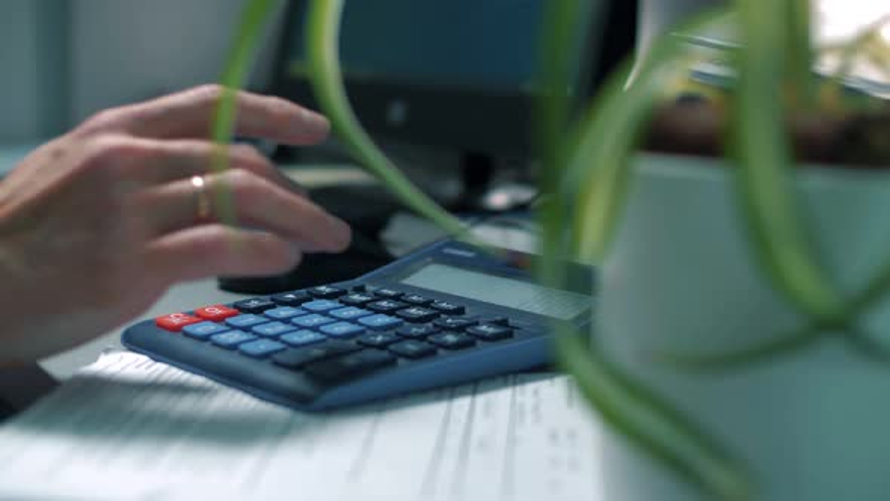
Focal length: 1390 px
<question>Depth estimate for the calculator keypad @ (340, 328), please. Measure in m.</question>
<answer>0.55 m</answer>
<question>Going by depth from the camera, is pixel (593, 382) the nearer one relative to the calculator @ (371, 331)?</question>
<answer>Yes</answer>
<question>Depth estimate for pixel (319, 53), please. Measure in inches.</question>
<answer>16 in</answer>
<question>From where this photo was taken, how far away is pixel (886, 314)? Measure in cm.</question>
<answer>37 cm</answer>
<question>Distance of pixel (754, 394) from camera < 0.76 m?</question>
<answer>Yes</answer>
